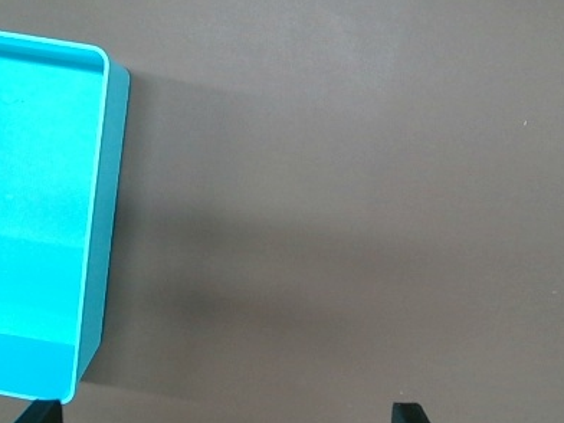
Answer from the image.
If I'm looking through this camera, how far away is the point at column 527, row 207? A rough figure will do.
That's 22 inches.
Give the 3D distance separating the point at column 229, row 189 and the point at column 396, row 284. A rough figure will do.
Roughly 8 inches.
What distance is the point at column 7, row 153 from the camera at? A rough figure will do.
Somewhere near 22 inches.
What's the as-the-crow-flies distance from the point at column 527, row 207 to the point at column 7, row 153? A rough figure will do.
It's about 21 inches.
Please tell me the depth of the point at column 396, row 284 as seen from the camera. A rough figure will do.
Estimated at 23 inches.
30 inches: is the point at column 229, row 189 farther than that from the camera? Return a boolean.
false
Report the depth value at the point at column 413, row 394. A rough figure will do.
About 24 inches.
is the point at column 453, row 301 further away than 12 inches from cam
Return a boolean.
true
